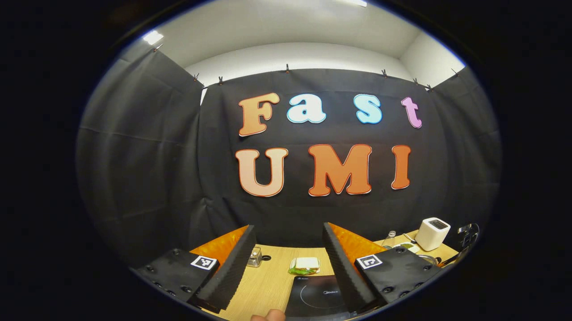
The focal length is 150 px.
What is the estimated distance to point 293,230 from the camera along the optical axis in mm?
781

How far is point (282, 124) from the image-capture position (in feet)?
2.718

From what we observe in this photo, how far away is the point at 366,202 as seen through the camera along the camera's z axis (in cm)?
72.2

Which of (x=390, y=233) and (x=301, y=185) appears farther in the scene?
(x=301, y=185)

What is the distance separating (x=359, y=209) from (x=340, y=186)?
218mm

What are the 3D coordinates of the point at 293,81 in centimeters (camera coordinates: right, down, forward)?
(5.3, -64.6, 85.5)

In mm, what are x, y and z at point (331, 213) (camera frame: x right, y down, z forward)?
(264, 342, 751)

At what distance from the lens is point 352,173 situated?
73.5cm

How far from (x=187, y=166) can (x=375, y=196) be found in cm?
115.4

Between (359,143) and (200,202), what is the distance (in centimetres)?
106.8

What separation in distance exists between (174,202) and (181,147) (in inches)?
14.41

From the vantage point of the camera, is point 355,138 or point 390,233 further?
point 355,138

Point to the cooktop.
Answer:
(320,297)

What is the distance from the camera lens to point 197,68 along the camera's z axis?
1154 millimetres

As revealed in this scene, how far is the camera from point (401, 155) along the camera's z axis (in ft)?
2.266

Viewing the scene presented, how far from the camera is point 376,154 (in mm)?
719

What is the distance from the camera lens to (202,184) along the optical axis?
0.822 m

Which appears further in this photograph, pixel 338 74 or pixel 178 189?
pixel 338 74
